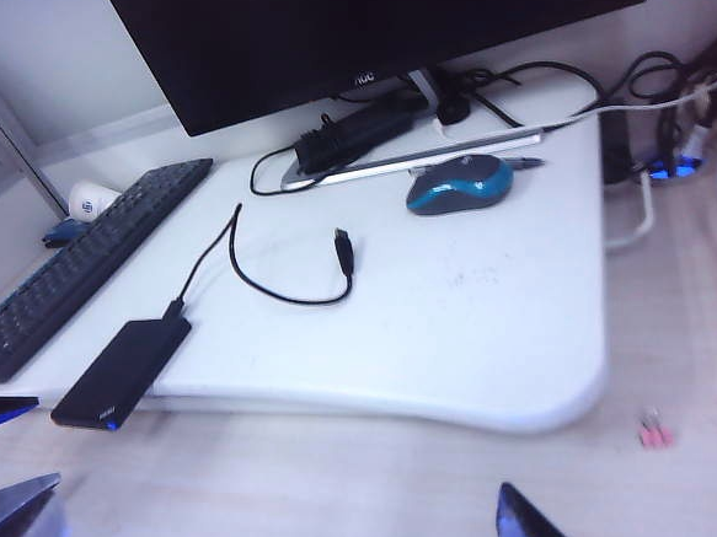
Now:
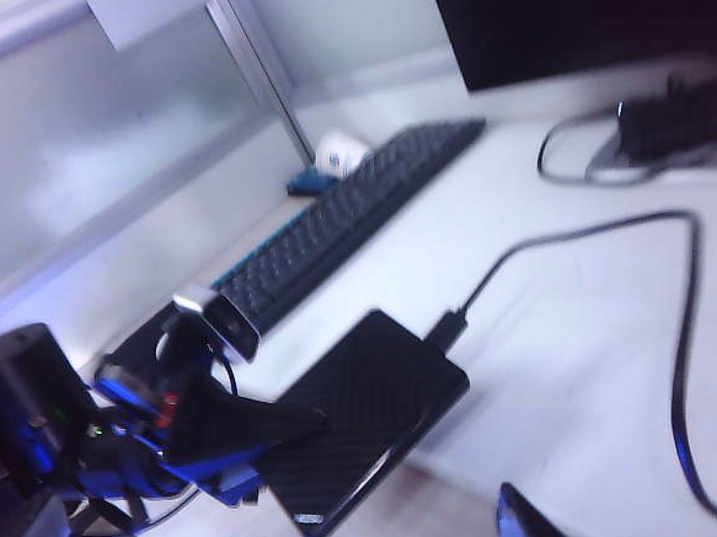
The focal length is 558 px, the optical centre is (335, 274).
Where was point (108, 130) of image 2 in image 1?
out of view
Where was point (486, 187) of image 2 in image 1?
[216, 206]
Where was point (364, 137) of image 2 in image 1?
[114, 185]
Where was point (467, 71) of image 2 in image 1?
[185, 119]
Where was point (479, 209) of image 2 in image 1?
[211, 222]
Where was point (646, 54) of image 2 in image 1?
[299, 100]
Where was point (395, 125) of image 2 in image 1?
[140, 172]
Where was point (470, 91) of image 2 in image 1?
[191, 136]
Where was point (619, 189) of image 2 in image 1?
[300, 193]
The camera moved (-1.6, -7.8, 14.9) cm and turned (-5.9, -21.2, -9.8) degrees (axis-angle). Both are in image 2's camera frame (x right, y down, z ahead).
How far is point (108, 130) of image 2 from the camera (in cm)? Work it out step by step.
In image 1: out of view, so can't triangulate
Estimated depth ≈ 81.6 cm
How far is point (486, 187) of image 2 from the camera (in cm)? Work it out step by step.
In image 1: (216, 206)
Lens distortion: small
With the camera's turn undone = (216, 206) rotated by (5.9, 21.2, 9.8) degrees = (443, 145)
Parallax in x = 443 − 486 = -43 px
Pixels from centre = 443 − 335 = 108 px
Depth = (focal length × move right − pixels from centre × move ahead) ÷ parallax = (558 × (-1.6) − 108 × 14.9) ÷ (-43) = (-892.8 − 1609.2) ÷ (-43) = -2502 ÷ (-43) = 58.2 cm
